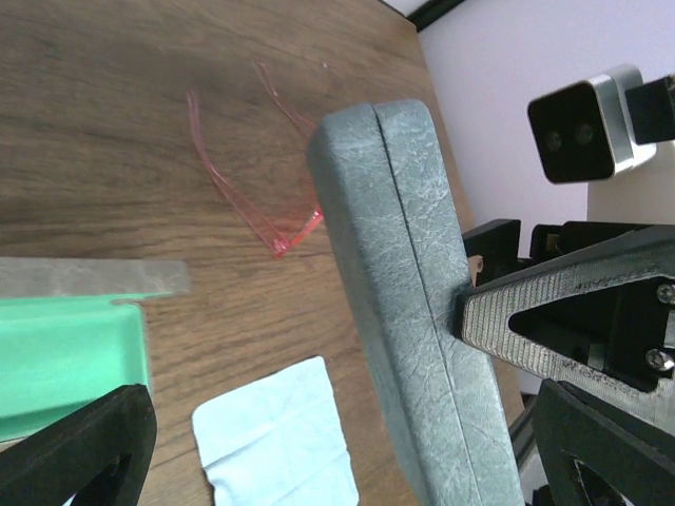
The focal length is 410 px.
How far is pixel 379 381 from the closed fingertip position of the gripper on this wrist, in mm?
60

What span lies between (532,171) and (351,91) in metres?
0.354

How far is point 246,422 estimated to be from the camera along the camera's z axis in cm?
31.0

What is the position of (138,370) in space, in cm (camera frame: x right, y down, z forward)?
(-12.4, 7.0, 25.1)

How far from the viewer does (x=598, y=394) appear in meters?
0.127

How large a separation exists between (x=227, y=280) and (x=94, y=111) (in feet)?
0.499

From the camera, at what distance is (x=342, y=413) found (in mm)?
383

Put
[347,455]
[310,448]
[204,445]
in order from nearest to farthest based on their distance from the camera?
[204,445] < [310,448] < [347,455]

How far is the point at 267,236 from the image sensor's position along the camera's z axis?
371mm

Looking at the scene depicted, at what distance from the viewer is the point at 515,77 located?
699 millimetres

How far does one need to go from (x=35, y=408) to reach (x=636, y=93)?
0.316m

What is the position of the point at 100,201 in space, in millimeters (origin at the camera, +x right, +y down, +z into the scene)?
(-161, -37, 273)

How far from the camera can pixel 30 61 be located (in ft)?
0.861

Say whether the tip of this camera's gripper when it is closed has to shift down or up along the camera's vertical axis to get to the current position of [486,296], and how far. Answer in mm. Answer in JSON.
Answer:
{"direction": "up", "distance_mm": 23}

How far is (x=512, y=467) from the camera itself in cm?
14.2

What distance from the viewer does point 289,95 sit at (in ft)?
1.455

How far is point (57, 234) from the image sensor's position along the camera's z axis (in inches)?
9.82

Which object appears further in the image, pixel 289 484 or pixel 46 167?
pixel 289 484

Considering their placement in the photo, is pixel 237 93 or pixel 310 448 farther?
pixel 237 93

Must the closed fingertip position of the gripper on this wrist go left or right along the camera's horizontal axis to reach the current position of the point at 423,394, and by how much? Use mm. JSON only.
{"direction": "right", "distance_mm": 25}

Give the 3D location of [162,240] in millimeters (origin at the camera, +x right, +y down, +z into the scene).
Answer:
(-129, -11, 298)

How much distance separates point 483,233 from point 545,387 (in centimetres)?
12.7

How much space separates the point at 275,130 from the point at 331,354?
228 millimetres

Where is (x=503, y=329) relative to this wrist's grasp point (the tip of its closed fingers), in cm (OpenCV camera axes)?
(4.9, -1.2, 3.1)

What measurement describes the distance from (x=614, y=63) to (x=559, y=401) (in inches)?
27.94

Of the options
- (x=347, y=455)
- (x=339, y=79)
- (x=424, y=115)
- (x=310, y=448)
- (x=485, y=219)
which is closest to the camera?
(x=424, y=115)
